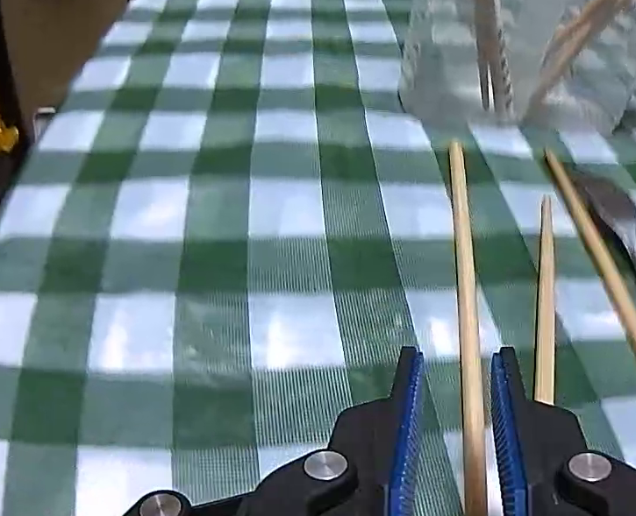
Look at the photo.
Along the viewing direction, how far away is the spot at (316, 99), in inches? 11.3 in
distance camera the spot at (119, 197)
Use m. 0.226 m
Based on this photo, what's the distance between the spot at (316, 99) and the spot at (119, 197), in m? 0.121 m
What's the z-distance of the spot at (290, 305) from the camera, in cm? 19.3 cm
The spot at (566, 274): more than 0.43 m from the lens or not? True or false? False
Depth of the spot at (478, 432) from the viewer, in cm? 16.0 cm
